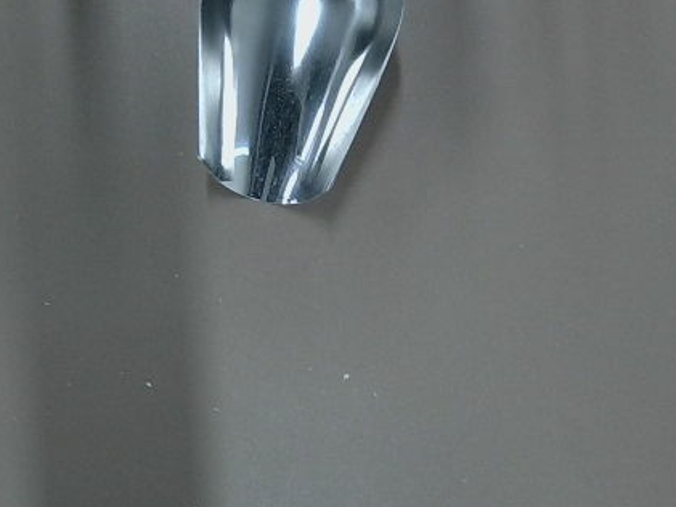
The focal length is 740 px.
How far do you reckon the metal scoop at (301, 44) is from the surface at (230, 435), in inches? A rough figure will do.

Roughly 8 inches.

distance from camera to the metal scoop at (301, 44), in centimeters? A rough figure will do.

Looks like 35 centimeters.

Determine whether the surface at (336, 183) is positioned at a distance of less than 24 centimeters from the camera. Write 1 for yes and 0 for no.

0

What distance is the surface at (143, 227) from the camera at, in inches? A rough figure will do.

Depth: 15 inches.

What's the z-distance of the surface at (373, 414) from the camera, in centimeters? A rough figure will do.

The surface at (373, 414) sits about 38 centimeters away.

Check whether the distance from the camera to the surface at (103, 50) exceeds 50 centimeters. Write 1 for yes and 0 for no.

0

